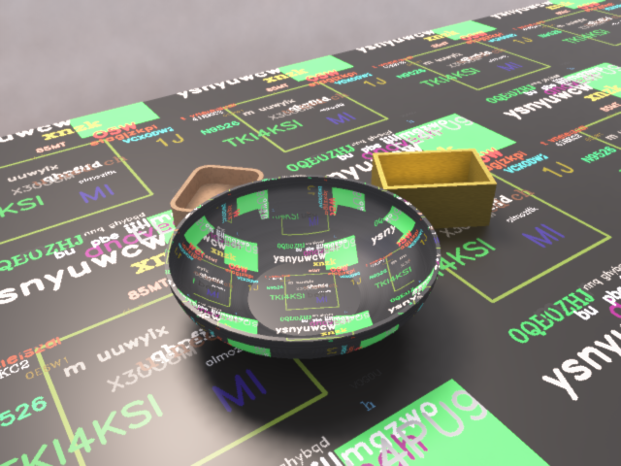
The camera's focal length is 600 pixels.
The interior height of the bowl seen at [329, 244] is 4.2 centimetres.
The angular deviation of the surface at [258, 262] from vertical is 66 deg.
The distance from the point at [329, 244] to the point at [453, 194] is 9.8 centimetres.
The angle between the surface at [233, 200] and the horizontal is 77 deg.
